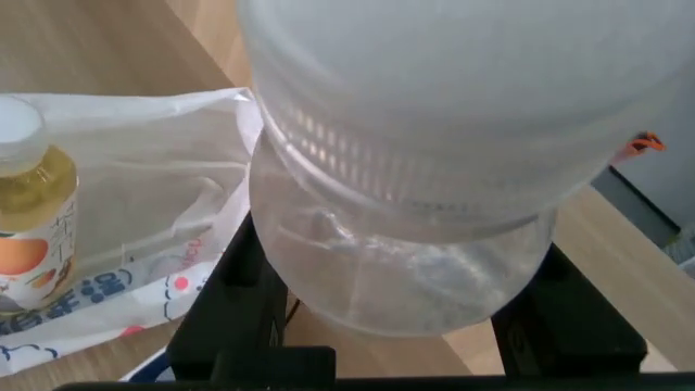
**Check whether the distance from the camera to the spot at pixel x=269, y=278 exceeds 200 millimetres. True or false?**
false

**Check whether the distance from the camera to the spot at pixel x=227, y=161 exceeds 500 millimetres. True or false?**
false

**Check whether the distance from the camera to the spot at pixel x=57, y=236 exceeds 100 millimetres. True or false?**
true

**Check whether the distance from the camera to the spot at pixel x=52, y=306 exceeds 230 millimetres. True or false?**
true

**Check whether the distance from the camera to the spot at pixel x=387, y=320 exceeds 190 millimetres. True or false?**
false

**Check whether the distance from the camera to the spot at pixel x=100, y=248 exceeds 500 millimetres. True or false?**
false

